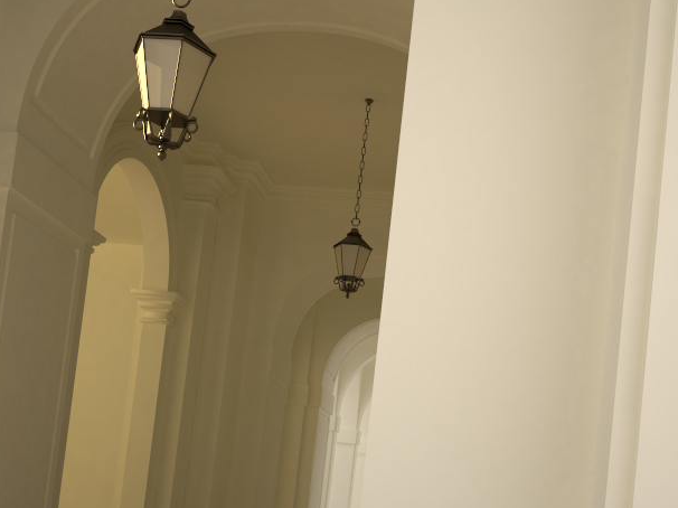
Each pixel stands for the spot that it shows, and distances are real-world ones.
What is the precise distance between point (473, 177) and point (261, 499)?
1402cm

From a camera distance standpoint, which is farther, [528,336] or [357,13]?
[357,13]

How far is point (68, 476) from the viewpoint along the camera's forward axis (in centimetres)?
2061

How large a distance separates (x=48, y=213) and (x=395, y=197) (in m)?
6.38

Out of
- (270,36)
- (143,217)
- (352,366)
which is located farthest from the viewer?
(352,366)

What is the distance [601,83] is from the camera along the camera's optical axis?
2530 mm

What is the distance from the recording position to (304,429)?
65.8 feet

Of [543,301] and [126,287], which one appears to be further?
[126,287]

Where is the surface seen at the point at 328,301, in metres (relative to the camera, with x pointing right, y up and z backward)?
(-0.22, -0.99, -20.74)

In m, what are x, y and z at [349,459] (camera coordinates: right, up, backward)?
(0.30, -6.05, -28.71)

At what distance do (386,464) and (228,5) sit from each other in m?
7.19

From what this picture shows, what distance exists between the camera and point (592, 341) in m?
2.35

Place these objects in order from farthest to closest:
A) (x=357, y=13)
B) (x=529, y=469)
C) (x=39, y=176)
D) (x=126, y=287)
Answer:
(x=126, y=287), (x=357, y=13), (x=39, y=176), (x=529, y=469)

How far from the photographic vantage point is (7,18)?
324 inches

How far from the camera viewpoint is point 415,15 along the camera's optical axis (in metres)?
2.66

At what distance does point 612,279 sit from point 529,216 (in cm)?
27

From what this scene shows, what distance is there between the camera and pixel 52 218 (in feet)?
28.0

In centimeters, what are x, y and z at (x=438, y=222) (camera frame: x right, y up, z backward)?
(25, 8, -250)

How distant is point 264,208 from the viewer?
16660 mm

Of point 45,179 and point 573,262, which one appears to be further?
point 45,179

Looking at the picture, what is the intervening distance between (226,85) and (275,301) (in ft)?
13.8

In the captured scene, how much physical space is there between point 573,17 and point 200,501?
12.9 meters

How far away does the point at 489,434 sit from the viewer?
2331 mm
